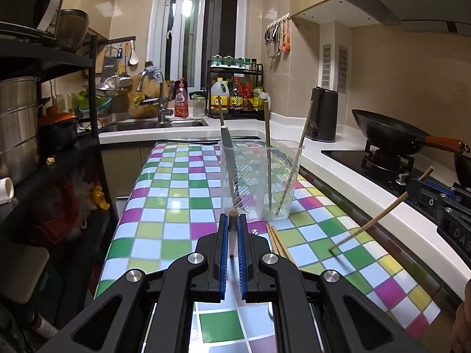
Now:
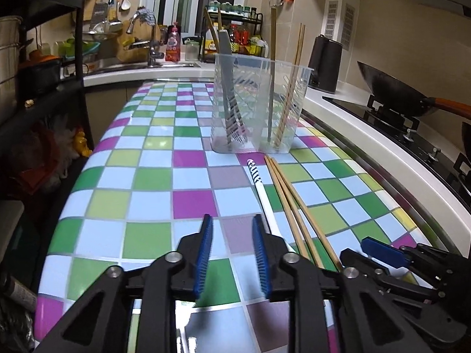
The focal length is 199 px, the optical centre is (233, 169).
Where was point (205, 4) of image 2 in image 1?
[208, 57]
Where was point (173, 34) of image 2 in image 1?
[180, 90]
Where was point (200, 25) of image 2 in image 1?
[205, 78]
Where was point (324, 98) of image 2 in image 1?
[322, 152]
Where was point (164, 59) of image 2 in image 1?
[173, 115]
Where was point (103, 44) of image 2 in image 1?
[115, 99]
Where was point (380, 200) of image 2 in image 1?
[367, 251]
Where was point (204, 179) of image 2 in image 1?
hidden
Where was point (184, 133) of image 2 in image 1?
[198, 205]
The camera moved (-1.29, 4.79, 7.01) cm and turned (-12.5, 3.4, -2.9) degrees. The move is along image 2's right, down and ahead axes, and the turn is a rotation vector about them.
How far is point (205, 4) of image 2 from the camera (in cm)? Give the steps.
Same point in image 1: (208, 57)
Lens distortion: too large to triangulate
Depth ≈ 107.0 cm
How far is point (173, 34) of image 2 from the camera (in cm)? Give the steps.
Same point in image 1: (180, 90)
Lens distortion: too large to triangulate
Depth ≈ 103.5 cm
